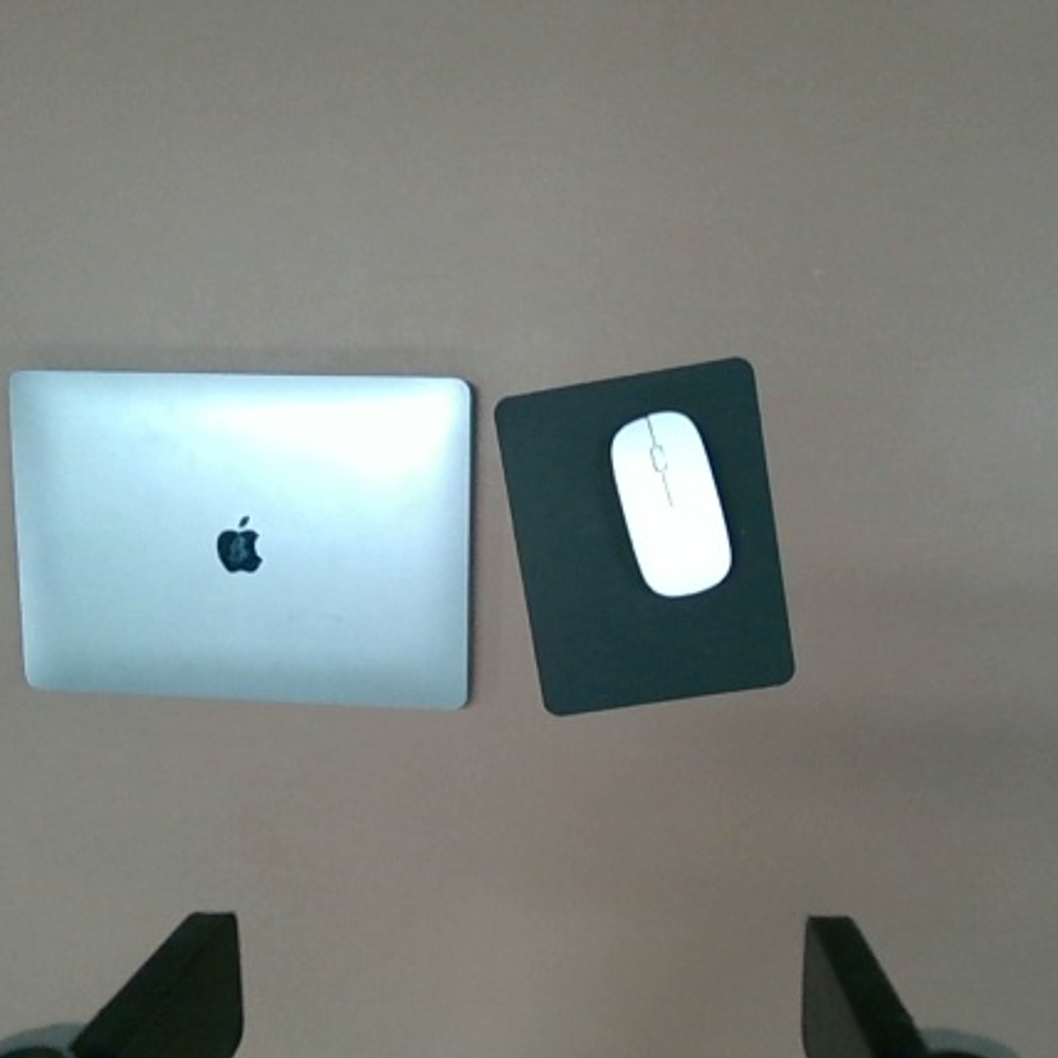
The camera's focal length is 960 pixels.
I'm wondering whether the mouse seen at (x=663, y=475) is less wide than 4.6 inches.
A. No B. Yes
B
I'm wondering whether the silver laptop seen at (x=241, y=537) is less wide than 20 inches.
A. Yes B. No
A
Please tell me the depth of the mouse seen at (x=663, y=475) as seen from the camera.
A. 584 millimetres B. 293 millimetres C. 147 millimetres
A
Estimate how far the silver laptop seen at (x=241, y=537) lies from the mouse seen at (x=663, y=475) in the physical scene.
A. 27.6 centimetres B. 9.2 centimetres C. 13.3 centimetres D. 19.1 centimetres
A
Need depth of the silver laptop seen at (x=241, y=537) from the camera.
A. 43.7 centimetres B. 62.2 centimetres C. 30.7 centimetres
B
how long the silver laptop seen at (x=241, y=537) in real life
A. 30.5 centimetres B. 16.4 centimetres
A
